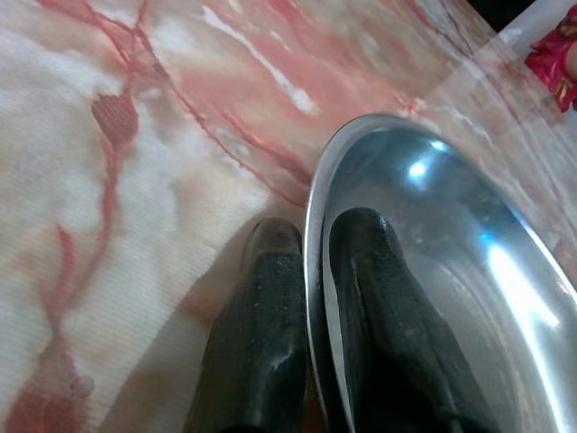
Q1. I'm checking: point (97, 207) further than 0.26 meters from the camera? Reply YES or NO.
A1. NO

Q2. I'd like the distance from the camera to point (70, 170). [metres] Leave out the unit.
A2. 0.107

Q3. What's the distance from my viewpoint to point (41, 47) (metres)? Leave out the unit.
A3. 0.122

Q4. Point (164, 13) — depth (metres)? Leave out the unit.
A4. 0.168

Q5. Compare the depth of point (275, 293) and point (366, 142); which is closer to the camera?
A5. point (275, 293)

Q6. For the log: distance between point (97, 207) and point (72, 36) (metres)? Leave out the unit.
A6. 0.072

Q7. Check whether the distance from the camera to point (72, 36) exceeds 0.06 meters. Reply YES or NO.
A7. YES

